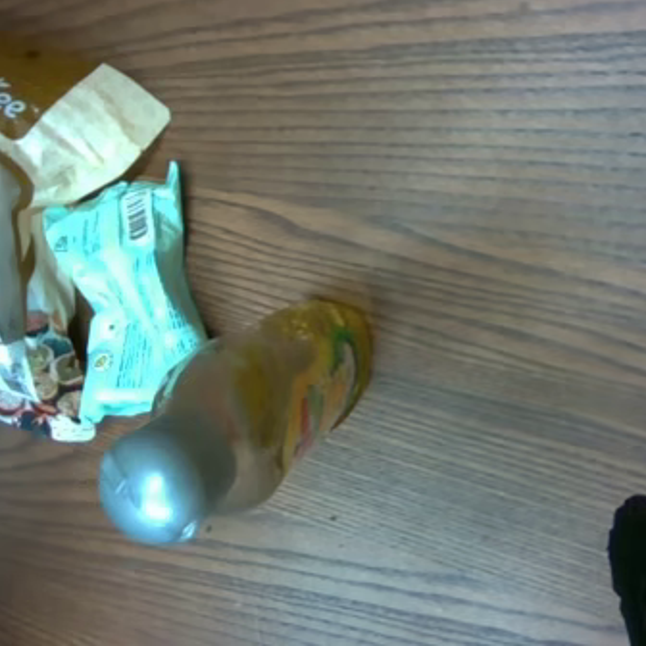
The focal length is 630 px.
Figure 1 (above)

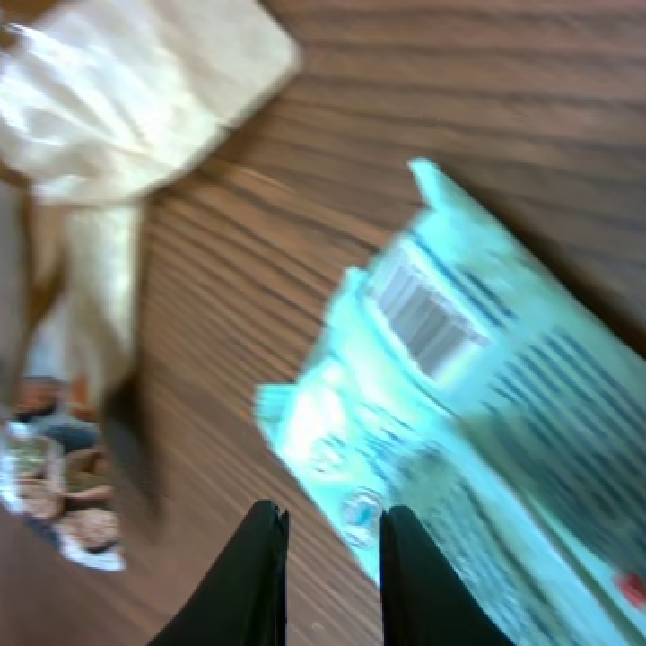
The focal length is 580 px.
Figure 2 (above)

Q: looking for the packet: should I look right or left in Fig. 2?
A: right
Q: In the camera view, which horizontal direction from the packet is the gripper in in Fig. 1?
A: right
